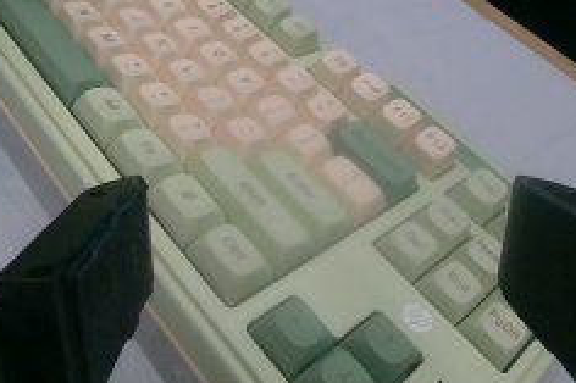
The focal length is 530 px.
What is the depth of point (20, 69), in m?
0.193
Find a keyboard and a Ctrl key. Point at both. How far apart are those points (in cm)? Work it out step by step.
Keyboard: at (164, 76), depth ≈ 20.7 cm
Ctrl key: at (223, 252), depth ≈ 15.6 cm
Offset across the image ≈ 6.9 cm
Depth offset = 20.7 - 15.6 = 5.1 cm
Straight-line distance = sqrt(offset across the image^2 + depth offset^2) = sqrt(6.9^2 + 5.1^2) = 8.6 cm
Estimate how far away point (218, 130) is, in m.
0.195
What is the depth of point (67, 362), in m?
0.067
